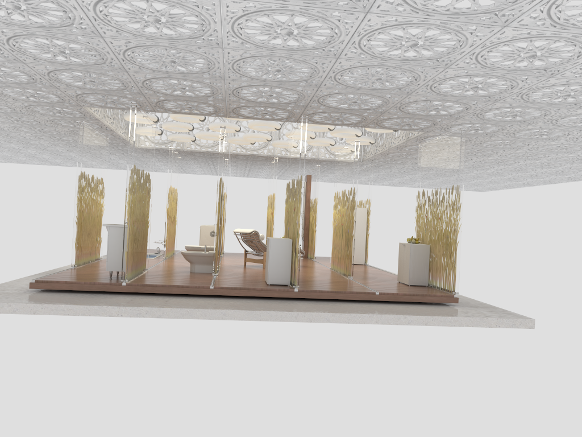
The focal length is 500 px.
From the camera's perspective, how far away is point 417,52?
516 cm

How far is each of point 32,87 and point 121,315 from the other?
3780 millimetres

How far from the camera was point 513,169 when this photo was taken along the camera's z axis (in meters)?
14.0

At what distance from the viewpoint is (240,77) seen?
21.0 ft

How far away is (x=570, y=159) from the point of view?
11.7m

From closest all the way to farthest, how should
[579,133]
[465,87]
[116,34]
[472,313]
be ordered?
[116,34], [465,87], [472,313], [579,133]

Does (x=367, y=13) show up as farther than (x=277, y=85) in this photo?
No

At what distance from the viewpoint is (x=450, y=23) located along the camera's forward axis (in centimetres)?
440

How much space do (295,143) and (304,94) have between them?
1.23m

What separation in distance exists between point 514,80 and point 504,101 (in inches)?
39.6

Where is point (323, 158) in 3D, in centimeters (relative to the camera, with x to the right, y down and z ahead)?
(90, -167, 1407)

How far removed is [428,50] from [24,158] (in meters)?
16.8

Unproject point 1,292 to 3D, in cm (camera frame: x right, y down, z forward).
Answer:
(-398, 101, 694)

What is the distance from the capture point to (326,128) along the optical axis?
425 inches

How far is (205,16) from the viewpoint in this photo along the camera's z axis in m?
4.51

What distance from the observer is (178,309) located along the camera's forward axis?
6387 millimetres

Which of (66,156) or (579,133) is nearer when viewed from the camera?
(579,133)

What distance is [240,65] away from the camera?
5879 millimetres

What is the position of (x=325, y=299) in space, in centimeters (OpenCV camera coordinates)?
(53, 125, 778)

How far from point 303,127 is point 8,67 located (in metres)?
4.11

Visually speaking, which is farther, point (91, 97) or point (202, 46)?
point (91, 97)

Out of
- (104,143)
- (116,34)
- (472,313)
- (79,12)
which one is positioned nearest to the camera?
(79,12)

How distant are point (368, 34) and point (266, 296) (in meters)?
4.09
